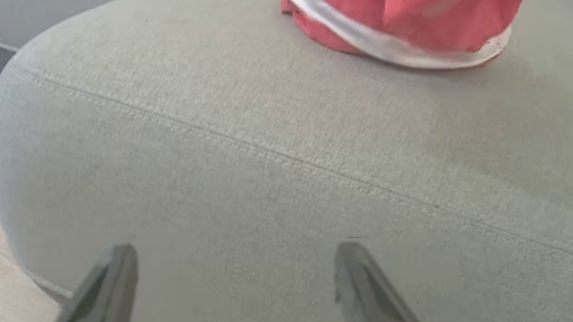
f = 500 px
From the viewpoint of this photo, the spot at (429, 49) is 399 mm away.
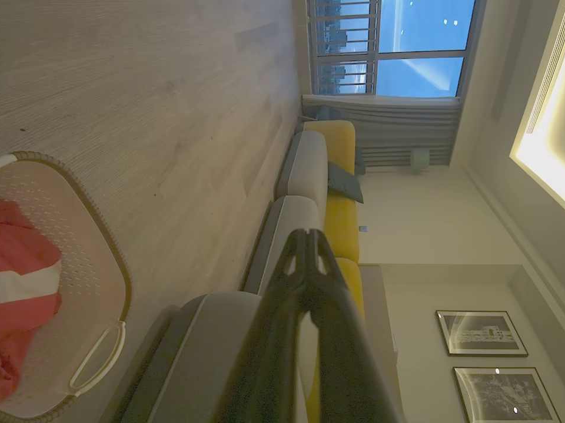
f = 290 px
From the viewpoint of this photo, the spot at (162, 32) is 844 mm away.
